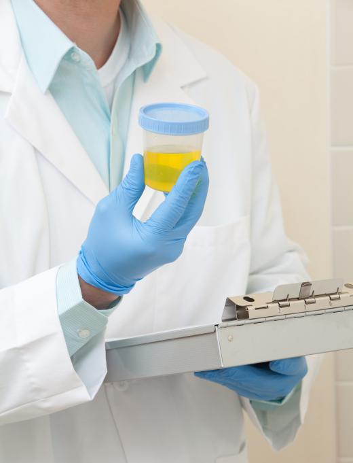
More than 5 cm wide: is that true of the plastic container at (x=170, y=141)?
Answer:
yes
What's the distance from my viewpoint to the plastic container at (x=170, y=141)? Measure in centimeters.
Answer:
Somewhere near 101.6 cm.
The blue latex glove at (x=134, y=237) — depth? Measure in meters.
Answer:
Looks like 1.053 m.
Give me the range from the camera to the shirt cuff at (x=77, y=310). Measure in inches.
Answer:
The depth is 42.2 in.
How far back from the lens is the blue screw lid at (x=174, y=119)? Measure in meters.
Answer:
1.089 m, roughly.
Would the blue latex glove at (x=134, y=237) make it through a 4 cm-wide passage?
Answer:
no
